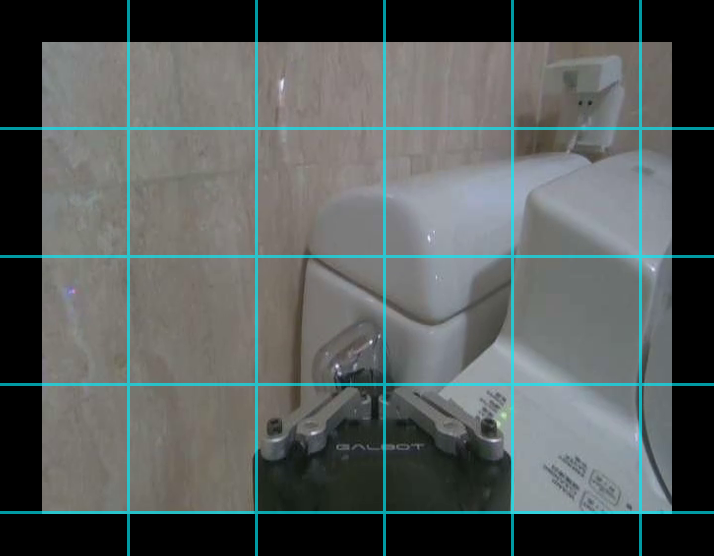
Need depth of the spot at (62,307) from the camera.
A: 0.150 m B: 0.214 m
B
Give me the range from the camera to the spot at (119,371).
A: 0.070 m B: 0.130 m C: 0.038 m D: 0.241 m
D
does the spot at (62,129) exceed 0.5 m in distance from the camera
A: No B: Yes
A
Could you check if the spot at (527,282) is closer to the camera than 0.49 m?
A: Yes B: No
A
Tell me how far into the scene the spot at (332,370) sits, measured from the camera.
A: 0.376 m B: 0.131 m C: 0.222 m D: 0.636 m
C
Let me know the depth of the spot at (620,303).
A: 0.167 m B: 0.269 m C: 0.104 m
A
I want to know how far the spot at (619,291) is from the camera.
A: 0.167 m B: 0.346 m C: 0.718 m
A
